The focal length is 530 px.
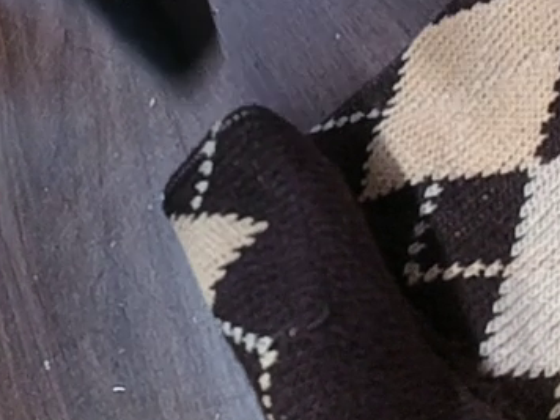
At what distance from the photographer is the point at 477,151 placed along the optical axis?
8.4 cm

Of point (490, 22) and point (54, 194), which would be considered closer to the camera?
point (490, 22)

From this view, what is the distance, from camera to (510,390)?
0.073 meters

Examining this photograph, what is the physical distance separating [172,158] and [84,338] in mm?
55

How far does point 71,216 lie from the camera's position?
0.150m

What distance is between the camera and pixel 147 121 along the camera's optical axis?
0.140 m

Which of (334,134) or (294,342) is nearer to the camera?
(294,342)

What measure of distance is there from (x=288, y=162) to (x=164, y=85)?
0.071m

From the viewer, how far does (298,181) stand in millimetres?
82

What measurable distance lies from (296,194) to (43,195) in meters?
0.113

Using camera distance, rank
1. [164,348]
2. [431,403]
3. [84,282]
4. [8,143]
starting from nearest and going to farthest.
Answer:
[431,403]
[164,348]
[84,282]
[8,143]

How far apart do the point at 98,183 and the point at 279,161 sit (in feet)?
0.266

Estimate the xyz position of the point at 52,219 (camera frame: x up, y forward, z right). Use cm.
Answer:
(-0.2, 15.5, -7.0)

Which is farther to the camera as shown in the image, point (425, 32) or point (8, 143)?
point (8, 143)

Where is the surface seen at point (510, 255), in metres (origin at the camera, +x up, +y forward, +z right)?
(-0.007, 0.078, 0.036)

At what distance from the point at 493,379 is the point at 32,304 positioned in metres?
0.135

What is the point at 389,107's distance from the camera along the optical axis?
95 mm

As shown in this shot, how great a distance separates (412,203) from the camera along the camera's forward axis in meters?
0.089

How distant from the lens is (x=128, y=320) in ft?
0.420

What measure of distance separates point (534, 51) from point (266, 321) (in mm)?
63

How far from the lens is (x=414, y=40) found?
0.102m

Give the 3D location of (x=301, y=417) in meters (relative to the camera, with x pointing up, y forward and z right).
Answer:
(-0.027, 0.067, 0.003)

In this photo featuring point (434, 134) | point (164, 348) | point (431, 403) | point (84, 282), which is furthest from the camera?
point (84, 282)
